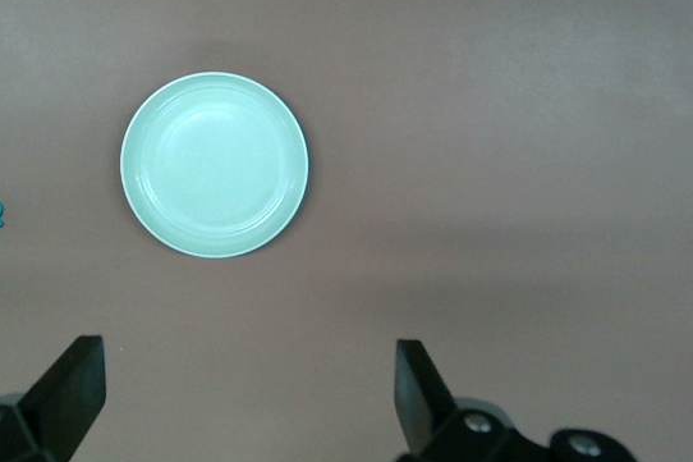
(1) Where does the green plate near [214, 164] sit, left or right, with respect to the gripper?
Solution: Left.
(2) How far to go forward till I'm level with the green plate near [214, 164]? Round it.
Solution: 39 centimeters.
